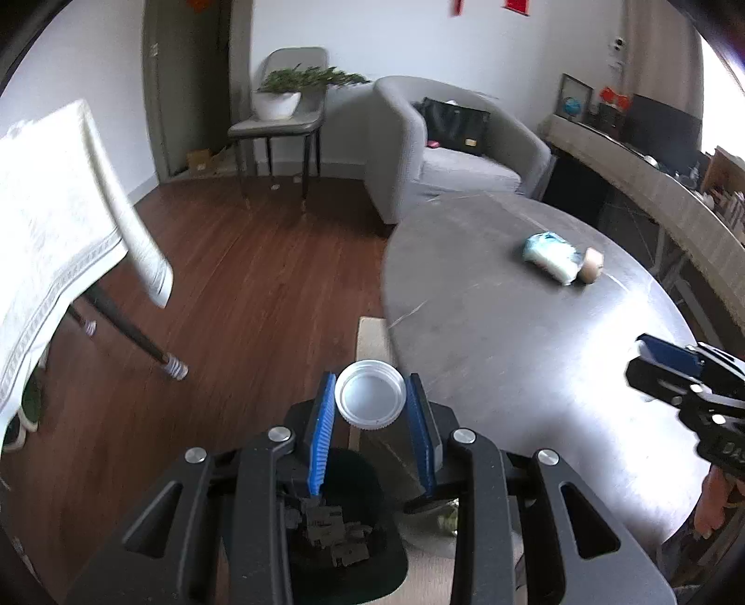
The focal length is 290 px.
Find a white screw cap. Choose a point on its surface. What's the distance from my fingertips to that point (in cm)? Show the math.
Where the fingertips would meet: at (369, 383), depth ≈ 13.1 cm
White screw cap: at (369, 399), depth ≈ 12.0 cm
Forward = object depth − fingertip depth = 12.0 − 13.1 = -1.1 cm
Right of the fingertips ≈ 0.0 cm
Down from the fingertips ≈ 0.4 cm
Straight-line distance = √(forward² + right² + down²) = √((-1.1)² + 0.0² + 0.4²) = 1.2 cm
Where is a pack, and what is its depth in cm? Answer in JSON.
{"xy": [551, 256], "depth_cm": 23.8}
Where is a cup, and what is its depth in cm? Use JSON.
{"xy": [592, 265], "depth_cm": 23.1}
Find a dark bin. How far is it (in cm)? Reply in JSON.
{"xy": [353, 526], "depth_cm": 45.6}
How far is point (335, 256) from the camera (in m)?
1.068
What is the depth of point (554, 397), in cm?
15.6
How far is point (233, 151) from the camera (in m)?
1.851
